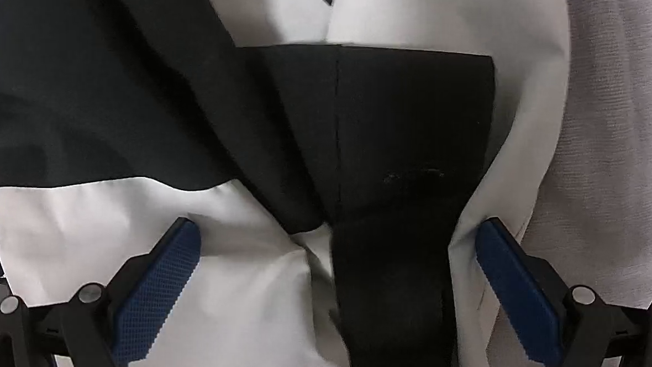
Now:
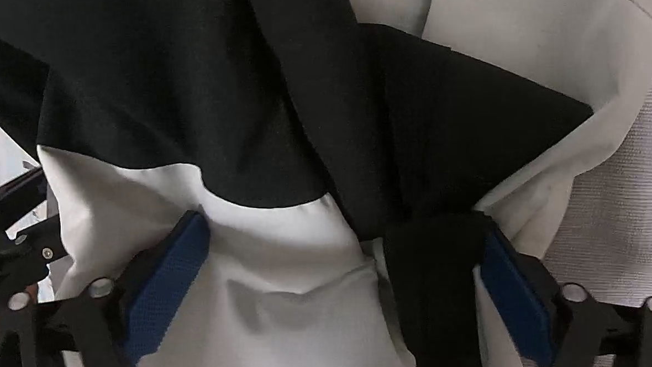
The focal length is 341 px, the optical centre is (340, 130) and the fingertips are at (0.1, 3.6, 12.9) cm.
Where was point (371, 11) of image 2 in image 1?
[282, 34]
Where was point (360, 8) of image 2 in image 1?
[271, 33]
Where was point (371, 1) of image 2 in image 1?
[282, 27]
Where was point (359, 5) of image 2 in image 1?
[272, 32]
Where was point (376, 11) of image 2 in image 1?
[286, 34]
